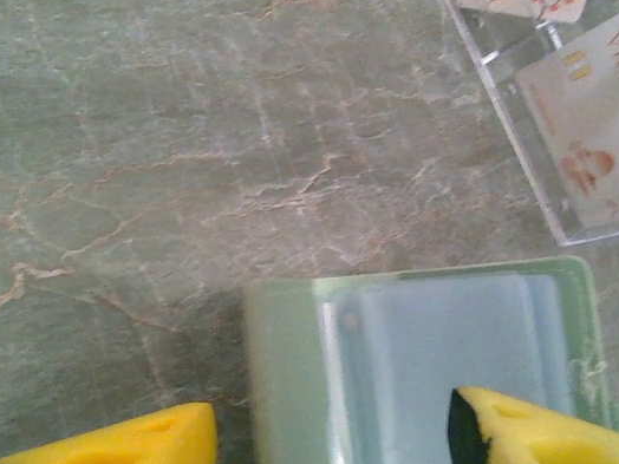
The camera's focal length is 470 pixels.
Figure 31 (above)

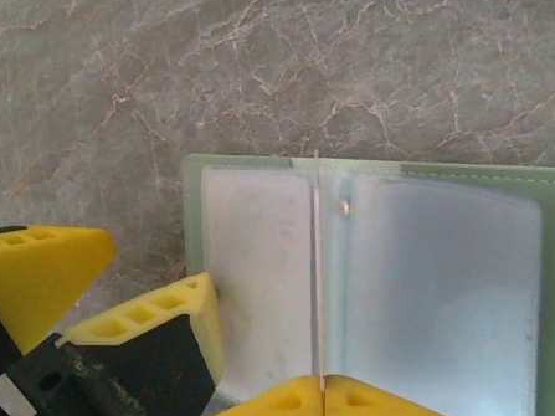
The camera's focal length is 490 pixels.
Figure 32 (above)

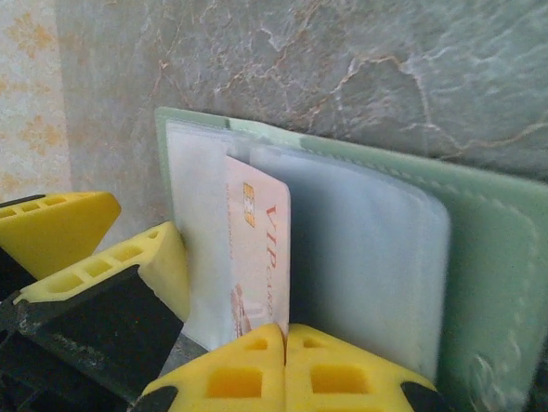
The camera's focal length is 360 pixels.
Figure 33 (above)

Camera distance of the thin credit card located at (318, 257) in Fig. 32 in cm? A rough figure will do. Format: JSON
{"value_cm": 17}
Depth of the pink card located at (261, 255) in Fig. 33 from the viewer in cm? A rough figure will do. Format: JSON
{"value_cm": 10}
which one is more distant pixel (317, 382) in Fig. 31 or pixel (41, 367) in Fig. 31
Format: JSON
{"value": "pixel (317, 382) in Fig. 31"}
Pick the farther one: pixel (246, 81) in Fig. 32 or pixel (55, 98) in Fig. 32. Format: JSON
{"value": "pixel (55, 98) in Fig. 32"}
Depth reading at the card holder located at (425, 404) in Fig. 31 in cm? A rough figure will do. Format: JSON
{"value_cm": 16}
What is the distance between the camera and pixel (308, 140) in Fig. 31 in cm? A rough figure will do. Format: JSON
{"value_cm": 18}
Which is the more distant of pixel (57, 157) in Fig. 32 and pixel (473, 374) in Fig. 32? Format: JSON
{"value": "pixel (57, 157) in Fig. 32"}
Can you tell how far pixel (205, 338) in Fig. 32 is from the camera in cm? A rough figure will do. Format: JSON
{"value_cm": 17}
